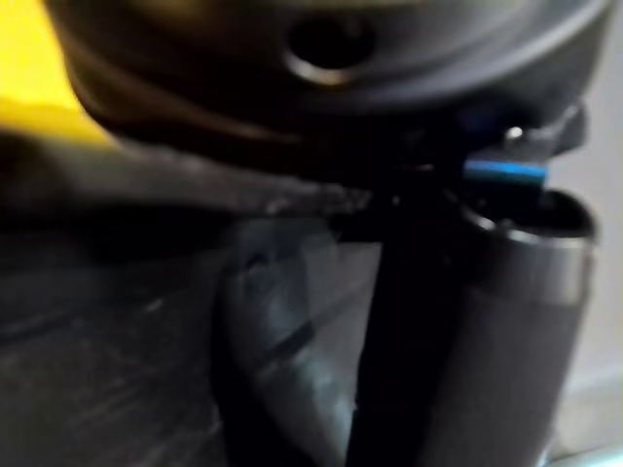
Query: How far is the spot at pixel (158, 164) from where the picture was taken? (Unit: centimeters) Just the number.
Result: 5.6
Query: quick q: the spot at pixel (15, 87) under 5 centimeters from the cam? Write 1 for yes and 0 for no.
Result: 0
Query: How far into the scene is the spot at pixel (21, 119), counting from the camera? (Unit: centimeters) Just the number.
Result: 4.9
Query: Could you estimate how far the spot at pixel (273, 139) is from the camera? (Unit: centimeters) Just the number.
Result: 5.0
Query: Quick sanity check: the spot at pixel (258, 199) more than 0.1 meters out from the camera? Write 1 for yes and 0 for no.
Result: 0
